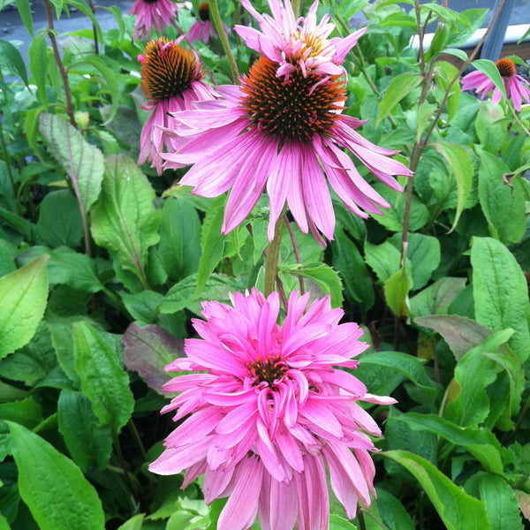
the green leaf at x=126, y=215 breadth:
4.2 cm
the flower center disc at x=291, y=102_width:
3.8 cm
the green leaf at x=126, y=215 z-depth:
50.4 cm
